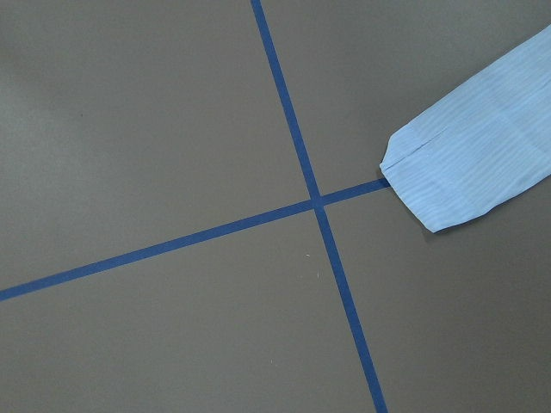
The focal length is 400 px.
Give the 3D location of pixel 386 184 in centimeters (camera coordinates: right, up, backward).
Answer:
(11.0, 2.4, -39.7)

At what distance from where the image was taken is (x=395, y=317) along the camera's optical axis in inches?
14.79

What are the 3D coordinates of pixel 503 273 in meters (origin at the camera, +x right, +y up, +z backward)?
(0.214, -0.061, -0.376)

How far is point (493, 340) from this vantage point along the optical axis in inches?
14.44

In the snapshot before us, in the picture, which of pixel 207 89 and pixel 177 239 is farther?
pixel 207 89

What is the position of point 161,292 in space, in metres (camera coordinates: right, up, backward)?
(-0.112, -0.083, -0.393)

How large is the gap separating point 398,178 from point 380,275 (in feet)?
0.318

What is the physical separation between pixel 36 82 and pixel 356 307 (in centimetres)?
41.8

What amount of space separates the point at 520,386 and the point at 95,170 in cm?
45.9

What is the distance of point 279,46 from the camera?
1.413ft

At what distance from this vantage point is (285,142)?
0.411 meters

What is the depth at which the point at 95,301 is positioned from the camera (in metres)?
0.395

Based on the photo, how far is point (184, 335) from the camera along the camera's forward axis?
38.5 centimetres

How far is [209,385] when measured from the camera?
37.6cm

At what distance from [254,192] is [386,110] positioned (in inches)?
6.29

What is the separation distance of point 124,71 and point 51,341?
0.288 meters

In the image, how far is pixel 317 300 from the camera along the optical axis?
383mm

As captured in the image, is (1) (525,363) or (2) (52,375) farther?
(2) (52,375)

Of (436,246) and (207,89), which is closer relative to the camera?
(436,246)

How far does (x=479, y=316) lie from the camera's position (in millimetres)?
371

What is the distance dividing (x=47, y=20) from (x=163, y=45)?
0.465ft
